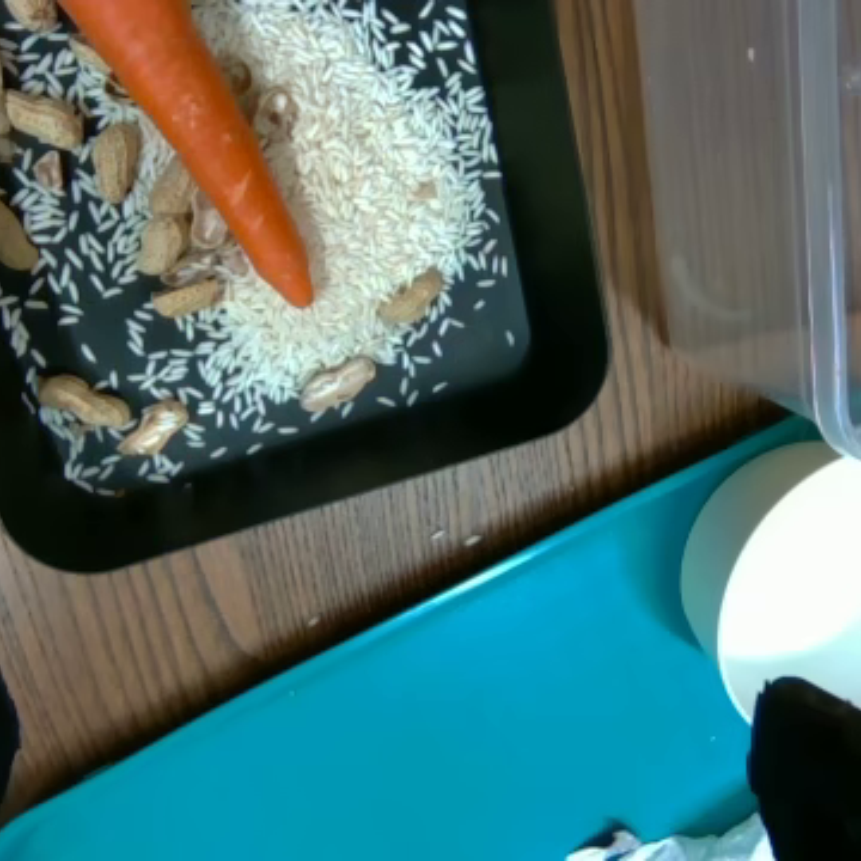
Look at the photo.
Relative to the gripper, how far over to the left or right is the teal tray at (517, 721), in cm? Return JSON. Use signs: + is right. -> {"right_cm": 5.4}
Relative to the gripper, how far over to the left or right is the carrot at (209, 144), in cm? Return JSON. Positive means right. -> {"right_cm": -4.7}
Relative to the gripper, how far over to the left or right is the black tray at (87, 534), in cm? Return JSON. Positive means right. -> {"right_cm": -9.3}
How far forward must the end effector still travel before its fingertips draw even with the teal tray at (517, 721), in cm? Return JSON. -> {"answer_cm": 16.0}
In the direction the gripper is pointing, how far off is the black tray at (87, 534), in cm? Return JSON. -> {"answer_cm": 13.2}
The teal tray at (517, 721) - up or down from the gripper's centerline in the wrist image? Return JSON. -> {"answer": "down"}
